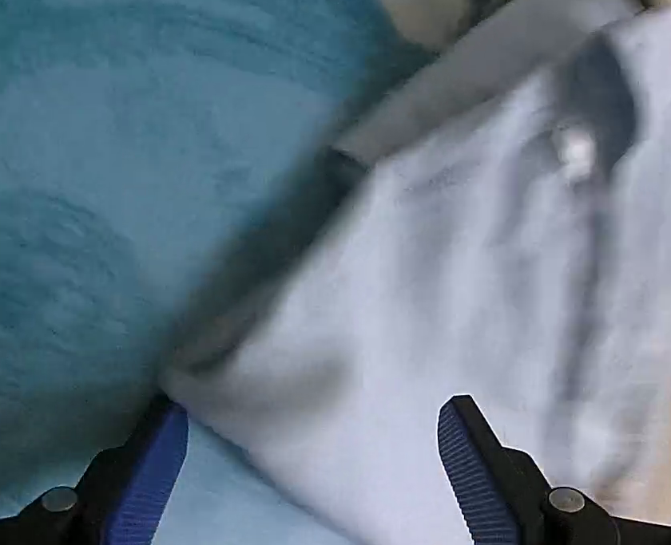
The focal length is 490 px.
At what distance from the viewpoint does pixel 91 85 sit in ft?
0.28

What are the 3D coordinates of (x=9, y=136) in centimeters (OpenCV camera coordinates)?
(-6.1, -2.6, 7.5)

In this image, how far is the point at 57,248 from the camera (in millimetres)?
87

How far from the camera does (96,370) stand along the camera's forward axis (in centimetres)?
9.8

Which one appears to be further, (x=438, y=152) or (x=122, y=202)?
(x=438, y=152)

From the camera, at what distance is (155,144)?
9.8 centimetres

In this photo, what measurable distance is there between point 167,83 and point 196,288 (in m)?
0.05

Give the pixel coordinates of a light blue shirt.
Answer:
(502, 270)

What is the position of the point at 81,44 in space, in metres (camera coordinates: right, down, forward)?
(-0.050, -0.046, 0.081)

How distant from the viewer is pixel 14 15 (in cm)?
6.9

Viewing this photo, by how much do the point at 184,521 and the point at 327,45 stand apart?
13.9 cm

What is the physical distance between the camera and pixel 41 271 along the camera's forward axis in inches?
3.35

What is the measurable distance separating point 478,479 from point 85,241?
93 millimetres

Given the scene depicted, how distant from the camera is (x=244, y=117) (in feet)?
0.37

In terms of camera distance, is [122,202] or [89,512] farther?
[122,202]

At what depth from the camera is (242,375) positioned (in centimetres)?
11.2

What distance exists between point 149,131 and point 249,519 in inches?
4.52
